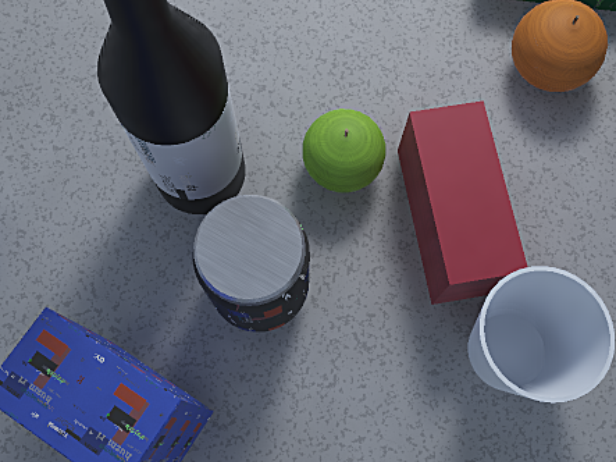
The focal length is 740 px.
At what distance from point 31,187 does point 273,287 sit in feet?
0.861

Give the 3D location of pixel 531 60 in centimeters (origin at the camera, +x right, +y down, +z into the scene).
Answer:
(18.4, -14.0, 60.1)

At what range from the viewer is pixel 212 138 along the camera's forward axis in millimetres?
488

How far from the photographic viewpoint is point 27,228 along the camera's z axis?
611 millimetres

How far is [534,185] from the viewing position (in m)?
0.624

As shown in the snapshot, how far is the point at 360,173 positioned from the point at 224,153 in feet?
0.365

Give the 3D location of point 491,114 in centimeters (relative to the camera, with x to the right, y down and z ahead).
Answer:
(16.0, -10.1, 64.1)

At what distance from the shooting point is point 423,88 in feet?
2.126

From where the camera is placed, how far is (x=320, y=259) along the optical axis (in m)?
0.605

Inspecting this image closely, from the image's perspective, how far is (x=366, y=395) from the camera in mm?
576

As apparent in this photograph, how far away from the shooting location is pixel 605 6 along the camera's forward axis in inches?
26.13

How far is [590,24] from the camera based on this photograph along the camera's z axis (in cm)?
58.8

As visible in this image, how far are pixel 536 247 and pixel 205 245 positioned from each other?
0.927ft
